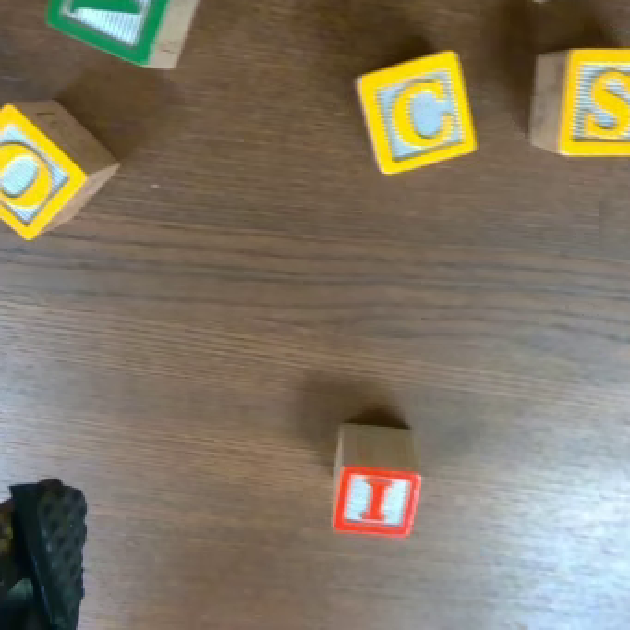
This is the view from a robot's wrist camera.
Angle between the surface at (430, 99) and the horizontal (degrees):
4
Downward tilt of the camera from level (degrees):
70
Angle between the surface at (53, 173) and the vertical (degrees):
85
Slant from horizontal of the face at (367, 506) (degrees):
1
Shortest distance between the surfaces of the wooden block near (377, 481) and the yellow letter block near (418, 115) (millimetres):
104
